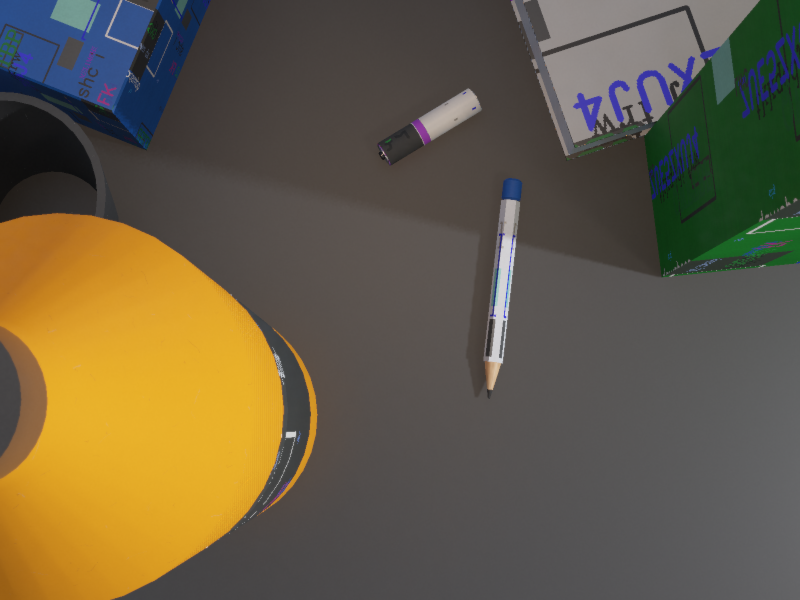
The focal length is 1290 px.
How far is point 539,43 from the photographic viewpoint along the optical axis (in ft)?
1.670

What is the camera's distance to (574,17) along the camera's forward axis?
51.0 centimetres

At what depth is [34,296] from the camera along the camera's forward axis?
0.249 metres

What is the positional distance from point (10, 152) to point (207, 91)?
8.4cm

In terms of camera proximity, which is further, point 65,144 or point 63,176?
point 63,176

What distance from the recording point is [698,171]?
1.471 ft

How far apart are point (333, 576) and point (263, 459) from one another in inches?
7.78

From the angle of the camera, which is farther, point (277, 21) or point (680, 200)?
point (277, 21)

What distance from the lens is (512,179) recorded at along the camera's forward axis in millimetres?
522

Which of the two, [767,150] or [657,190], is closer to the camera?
[767,150]

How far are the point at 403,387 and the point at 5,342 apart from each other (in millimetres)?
316

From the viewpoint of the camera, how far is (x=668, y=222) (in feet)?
1.648

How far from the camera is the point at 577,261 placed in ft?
1.727

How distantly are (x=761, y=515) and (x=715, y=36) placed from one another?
7.52 inches

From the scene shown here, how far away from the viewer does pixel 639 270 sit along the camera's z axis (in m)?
0.526

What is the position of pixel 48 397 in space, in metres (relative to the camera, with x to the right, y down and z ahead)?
(-0.062, 0.017, 0.227)

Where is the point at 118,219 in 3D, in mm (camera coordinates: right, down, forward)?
(-114, -33, 526)

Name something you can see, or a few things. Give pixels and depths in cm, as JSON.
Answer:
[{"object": "battery", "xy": [429, 127], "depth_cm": 52.1}]
